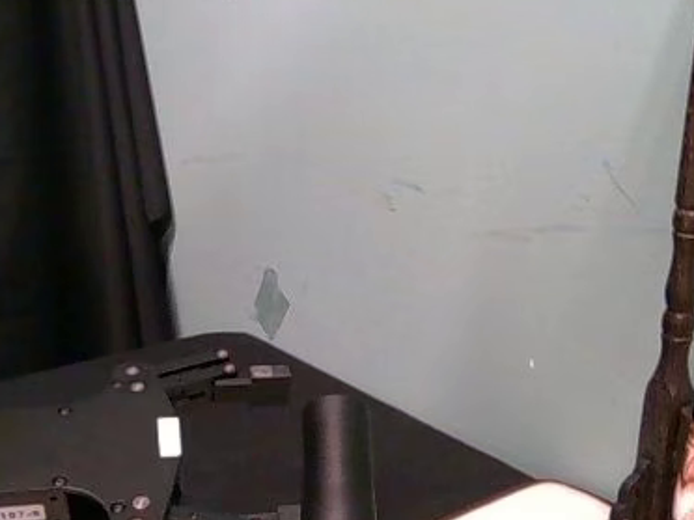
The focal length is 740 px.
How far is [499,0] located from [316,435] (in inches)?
14.71

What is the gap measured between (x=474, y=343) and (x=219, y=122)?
1.184 feet

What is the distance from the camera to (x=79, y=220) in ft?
2.601

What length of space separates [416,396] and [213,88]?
0.366 m

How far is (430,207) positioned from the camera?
1.778 feet

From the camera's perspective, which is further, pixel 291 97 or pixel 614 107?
pixel 291 97

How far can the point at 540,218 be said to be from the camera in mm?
472

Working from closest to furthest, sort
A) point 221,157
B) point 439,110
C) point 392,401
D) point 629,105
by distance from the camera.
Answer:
1. point 629,105
2. point 439,110
3. point 392,401
4. point 221,157

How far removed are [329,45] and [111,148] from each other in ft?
0.992

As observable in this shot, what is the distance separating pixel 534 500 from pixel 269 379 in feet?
0.749

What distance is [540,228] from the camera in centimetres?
47.3

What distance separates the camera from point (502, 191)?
49.1 cm

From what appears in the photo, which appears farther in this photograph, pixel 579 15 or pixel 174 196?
pixel 174 196

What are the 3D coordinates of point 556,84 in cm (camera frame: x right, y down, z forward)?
(12.3, -10.2, 44.9)

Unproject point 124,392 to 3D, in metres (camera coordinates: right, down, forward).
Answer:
(-0.089, 0.053, 0.284)

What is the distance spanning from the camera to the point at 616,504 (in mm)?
304

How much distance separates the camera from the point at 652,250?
1.381 feet

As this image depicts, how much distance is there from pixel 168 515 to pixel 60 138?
633mm

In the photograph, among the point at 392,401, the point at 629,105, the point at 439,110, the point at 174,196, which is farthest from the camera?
the point at 174,196

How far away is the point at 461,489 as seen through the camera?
0.464 m

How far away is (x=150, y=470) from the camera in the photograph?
0.840 ft

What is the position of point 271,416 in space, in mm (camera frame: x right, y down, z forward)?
(-58, 121, 554)
